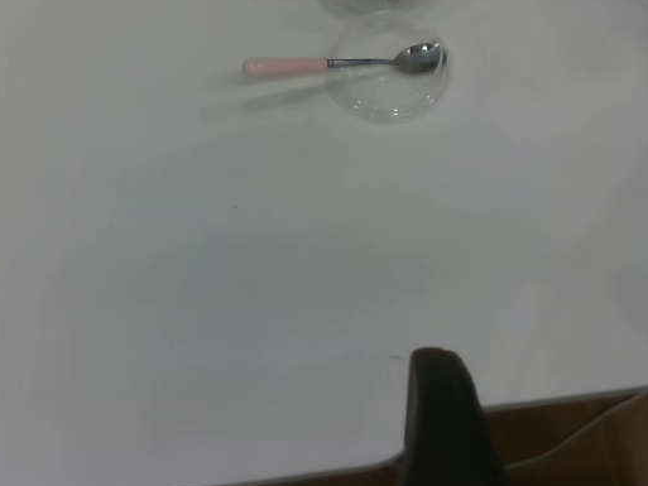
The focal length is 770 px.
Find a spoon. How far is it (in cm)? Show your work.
Pixel: (418, 59)
Endpoints: (246, 73), (446, 56)
Size in the image = sqrt((446 - 246)**2 + (73 - 56)**2) = 201 px
True size ~ 14.2 cm
Depth = focal length * true size / size in the image = 770 * 14.2 / 201 = 54.4 cm
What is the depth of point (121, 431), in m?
0.455
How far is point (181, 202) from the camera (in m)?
0.521
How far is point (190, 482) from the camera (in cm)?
43.9
